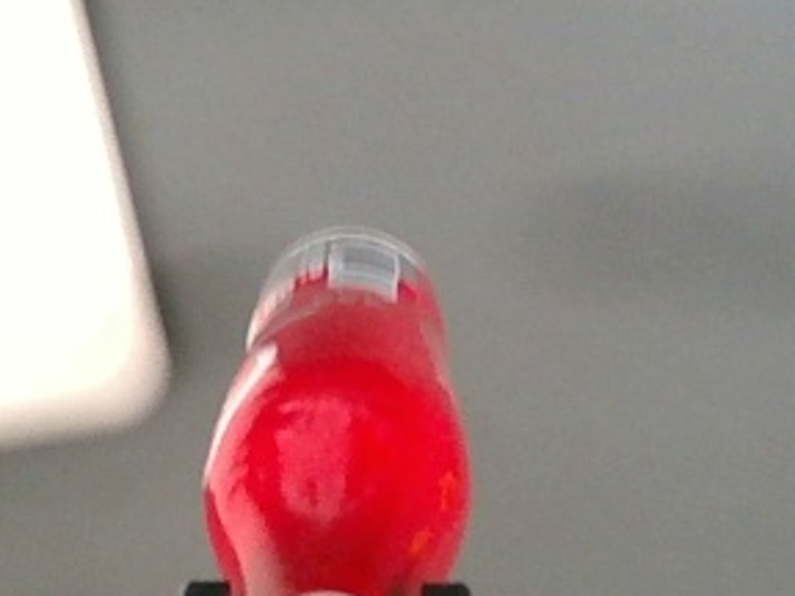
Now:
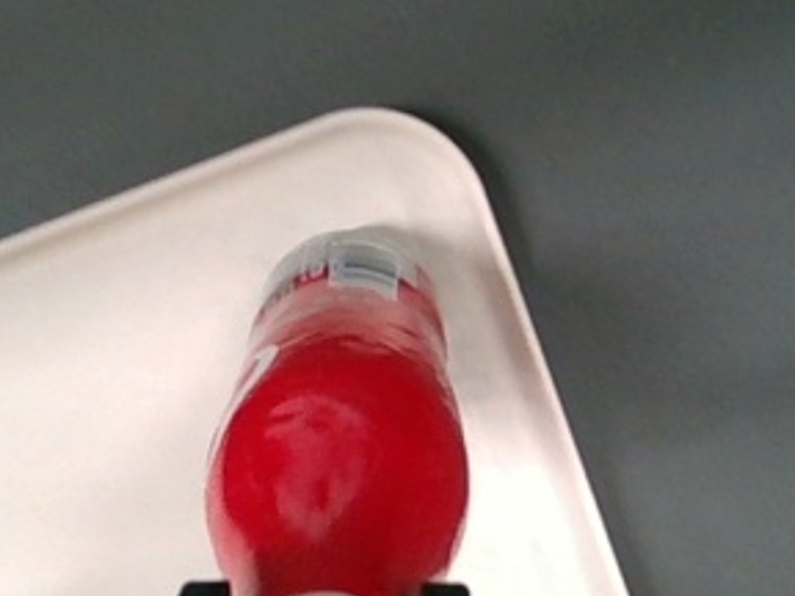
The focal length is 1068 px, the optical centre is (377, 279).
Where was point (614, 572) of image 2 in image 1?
[102, 153]
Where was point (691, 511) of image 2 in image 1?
[161, 121]
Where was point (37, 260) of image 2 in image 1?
out of view
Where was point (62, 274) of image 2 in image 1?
out of view
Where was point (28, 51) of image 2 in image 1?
out of view
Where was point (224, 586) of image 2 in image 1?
on the gripper
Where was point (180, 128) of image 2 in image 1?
out of view
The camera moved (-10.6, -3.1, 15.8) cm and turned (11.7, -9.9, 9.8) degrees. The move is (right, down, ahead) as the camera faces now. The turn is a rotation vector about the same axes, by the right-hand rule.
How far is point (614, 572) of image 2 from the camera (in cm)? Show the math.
Same point in image 1: (102, 153)
Lens distortion: small
With the camera's turn undone = (102, 153) rotated by (-11.7, 9.9, -9.8) degrees = (293, 404)
Parallax in x = 293 - 614 = -321 px
Pixels from centre = 293 - 377 = -84 px
Depth = (focal length * move right - pixels from centre * move ahead) / parallax = (1068 * (-10.6) - (-84) * 15.8) / (-321) = (-11320.8 - (-1327.2)) / (-321) = -9993.6 / (-321) = 31.1 cm
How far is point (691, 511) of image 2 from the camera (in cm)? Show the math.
Same point in image 1: (161, 121)
Lens distortion: small
With the camera's turn undone = (161, 121) rotated by (-11.7, 9.9, -9.8) degrees = (344, 363)
Parallax in x = 344 - 691 = -347 px
Pixels from centre = 344 - 377 = -33 px
Depth = (focal length * move right - pixels from centre * move ahead) / parallax = (1068 * (-10.6) - (-33) * 15.8) / (-347) = (-11320.8 - (-521.4)) / (-347) = -10799.4 / (-347) = 31.1 cm
